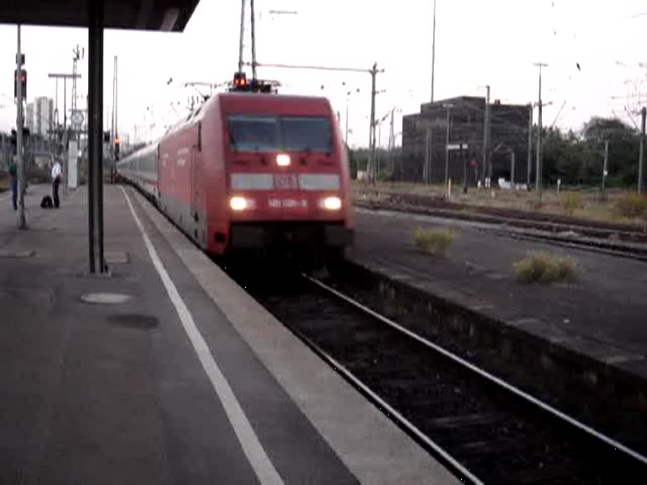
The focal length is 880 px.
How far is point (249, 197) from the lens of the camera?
44.8 feet

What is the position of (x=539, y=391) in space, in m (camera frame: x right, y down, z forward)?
(2.01, 1.38, 8.20)

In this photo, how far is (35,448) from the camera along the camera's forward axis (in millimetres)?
5051

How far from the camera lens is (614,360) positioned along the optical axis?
7.77 metres

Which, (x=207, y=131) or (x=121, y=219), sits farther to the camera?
(x=121, y=219)

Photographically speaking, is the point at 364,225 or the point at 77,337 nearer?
the point at 77,337

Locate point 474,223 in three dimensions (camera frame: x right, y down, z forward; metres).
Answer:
(4.82, -0.61, 28.12)

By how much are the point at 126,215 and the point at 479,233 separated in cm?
1096

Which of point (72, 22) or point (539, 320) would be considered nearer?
point (539, 320)

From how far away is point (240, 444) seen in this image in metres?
5.25

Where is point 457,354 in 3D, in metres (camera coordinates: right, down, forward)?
(1.47, 1.23, 9.70)

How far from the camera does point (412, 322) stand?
1188 centimetres

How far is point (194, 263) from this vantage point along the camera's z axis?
14.2m

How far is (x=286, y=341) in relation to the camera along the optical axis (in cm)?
848

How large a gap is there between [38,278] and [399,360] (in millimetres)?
5393

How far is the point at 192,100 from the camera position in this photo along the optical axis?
43.2 metres

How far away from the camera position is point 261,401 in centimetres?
627

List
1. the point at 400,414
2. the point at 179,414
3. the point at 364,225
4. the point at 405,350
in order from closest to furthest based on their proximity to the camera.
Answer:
the point at 179,414 < the point at 400,414 < the point at 405,350 < the point at 364,225

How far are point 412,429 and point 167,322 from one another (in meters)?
3.57

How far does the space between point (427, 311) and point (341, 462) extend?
7009mm

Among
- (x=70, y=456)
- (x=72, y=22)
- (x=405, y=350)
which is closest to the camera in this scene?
(x=70, y=456)

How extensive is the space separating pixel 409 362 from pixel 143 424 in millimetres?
4328

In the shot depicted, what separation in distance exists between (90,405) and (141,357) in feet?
4.95
